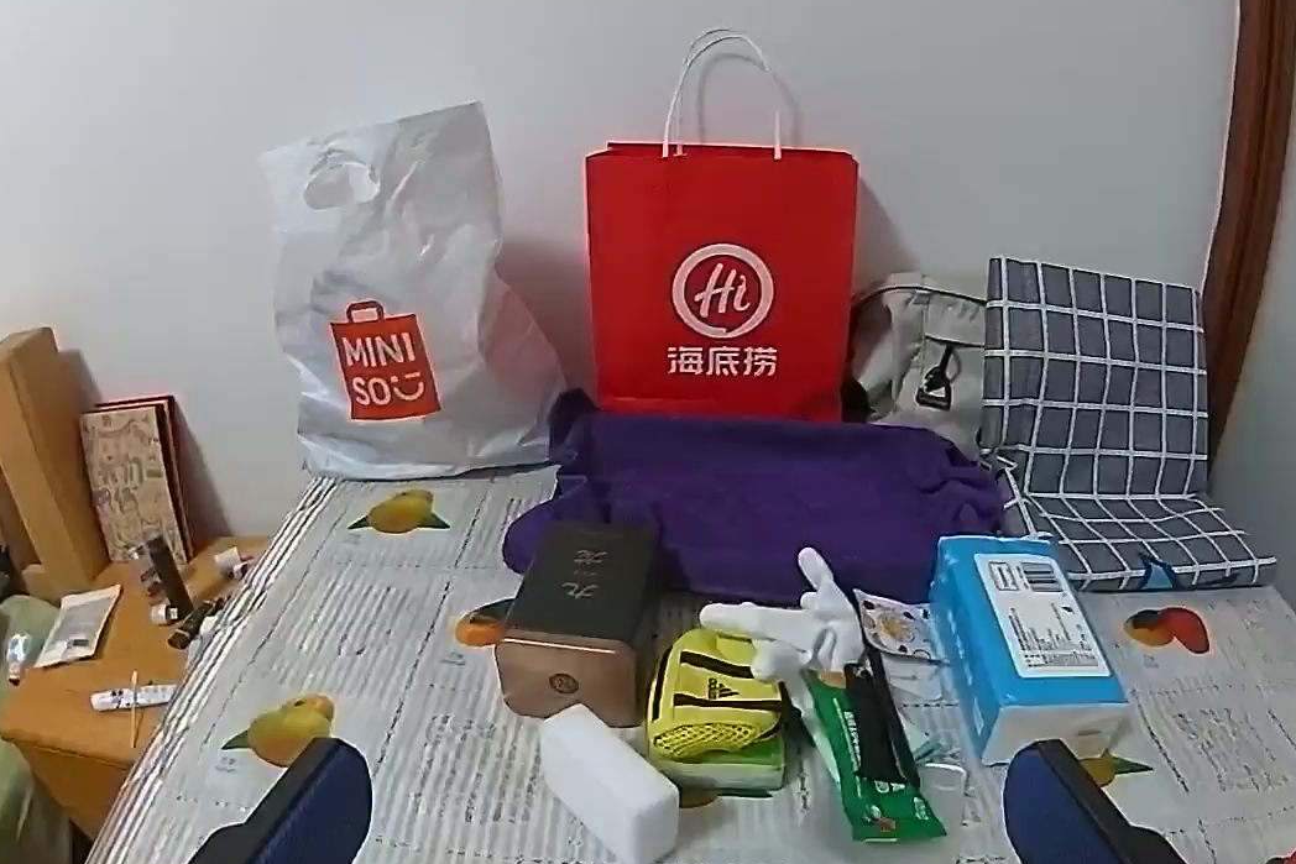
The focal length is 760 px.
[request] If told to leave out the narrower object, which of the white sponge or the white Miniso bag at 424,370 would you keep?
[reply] The white Miniso bag.
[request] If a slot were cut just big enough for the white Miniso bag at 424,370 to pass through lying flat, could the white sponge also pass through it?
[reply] Yes.
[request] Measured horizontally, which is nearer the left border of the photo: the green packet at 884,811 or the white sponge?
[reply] The white sponge.
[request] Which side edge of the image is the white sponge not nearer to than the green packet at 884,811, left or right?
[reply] Right.
